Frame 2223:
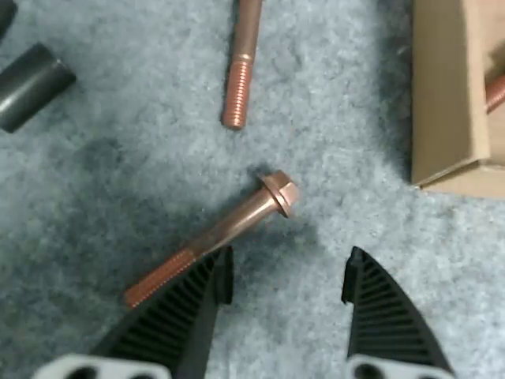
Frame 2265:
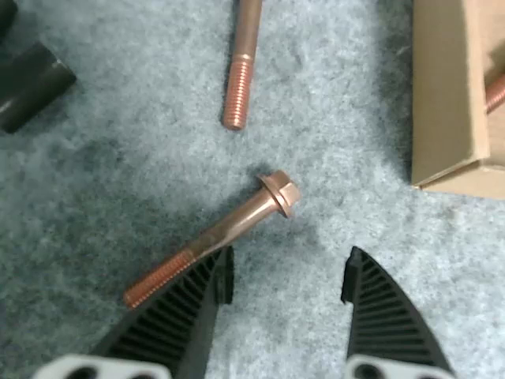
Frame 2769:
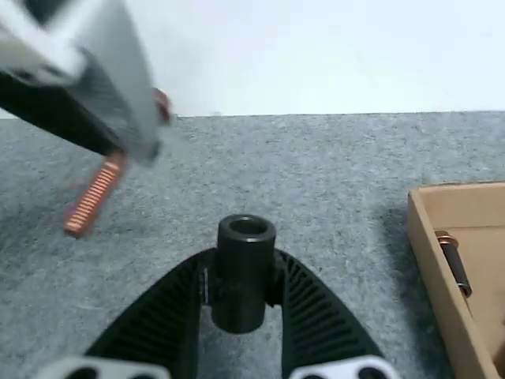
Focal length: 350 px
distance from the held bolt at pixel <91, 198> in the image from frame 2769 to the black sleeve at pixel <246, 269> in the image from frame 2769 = 0.063 m.
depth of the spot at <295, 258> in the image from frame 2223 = 0.135 m.
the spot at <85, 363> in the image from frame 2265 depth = 0.068 m.
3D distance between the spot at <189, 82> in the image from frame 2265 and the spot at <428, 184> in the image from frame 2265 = 0.103 m.
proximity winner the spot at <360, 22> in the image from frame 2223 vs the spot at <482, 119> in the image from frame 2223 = The spot at <482, 119> in the image from frame 2223.
